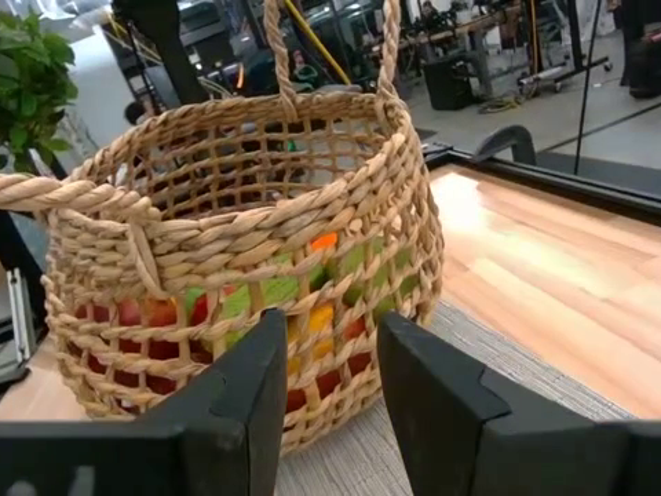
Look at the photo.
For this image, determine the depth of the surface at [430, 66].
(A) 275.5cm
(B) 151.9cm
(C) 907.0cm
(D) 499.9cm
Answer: D
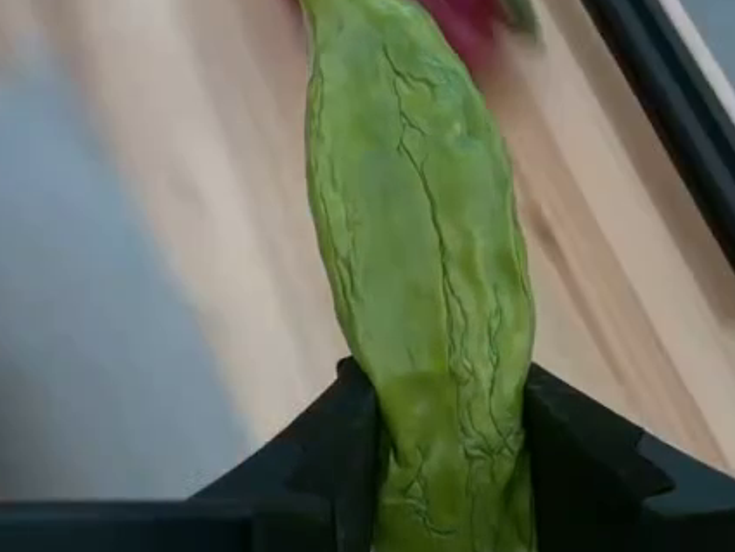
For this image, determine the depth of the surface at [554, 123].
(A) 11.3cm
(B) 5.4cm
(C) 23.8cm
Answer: C
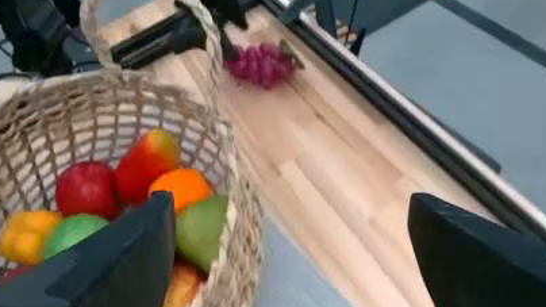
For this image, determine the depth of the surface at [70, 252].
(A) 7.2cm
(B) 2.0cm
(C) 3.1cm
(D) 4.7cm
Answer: A
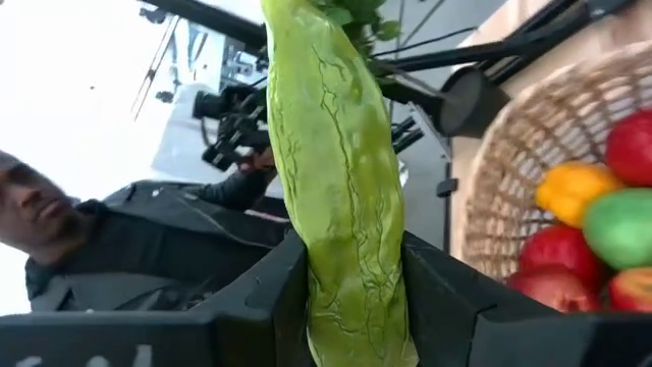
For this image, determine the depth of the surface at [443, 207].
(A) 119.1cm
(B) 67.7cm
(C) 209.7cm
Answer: B
